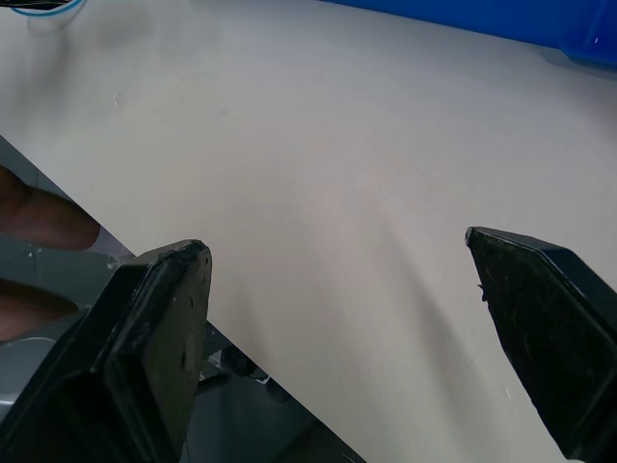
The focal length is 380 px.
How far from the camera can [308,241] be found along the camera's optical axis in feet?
0.68

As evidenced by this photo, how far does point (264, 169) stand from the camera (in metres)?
0.23

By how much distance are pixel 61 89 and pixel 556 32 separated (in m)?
0.38

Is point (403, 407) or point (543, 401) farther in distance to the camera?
point (403, 407)

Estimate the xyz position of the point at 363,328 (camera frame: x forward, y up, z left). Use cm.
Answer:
(17.9, -4.8, -2.6)

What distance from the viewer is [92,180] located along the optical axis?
0.913ft

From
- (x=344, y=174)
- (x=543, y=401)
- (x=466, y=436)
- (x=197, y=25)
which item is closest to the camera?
(x=543, y=401)

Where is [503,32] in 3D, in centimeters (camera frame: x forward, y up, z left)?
(20.6, 10.7, -10.7)

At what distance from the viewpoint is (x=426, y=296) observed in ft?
0.58

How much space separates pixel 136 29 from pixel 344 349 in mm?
328

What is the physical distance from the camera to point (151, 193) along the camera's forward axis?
25.6 cm

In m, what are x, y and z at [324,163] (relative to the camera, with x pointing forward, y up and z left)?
(0.223, 0.038, -0.009)

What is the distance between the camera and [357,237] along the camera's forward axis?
198 mm

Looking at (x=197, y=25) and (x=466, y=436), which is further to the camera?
(x=197, y=25)

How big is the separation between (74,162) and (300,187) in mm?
192

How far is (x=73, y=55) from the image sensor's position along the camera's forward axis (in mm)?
347

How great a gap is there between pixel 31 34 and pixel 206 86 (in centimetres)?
25.5

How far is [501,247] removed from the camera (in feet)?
0.28

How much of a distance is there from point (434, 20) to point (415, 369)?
0.20m

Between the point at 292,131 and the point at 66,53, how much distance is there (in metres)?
0.27

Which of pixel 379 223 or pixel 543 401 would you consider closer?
pixel 543 401

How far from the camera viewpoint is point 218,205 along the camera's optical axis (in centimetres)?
23.5

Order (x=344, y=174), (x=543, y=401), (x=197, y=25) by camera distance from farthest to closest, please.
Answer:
(x=197, y=25)
(x=344, y=174)
(x=543, y=401)
